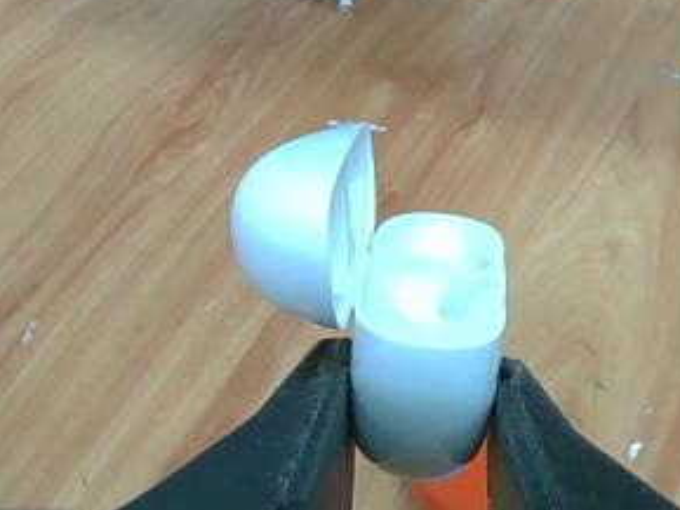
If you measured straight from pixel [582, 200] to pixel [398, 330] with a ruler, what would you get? Straight line: 25.7 centimeters.
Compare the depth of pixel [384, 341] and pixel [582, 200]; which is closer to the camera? It's pixel [384, 341].
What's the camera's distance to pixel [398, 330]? Close to 11.7 centimeters.
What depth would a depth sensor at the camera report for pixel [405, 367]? 11.6 centimeters from the camera.
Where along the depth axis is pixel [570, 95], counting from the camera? Its depth is about 39.8 centimeters.
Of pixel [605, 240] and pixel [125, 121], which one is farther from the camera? That's pixel [125, 121].
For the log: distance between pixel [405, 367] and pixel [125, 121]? Approximately 32.9 centimeters.
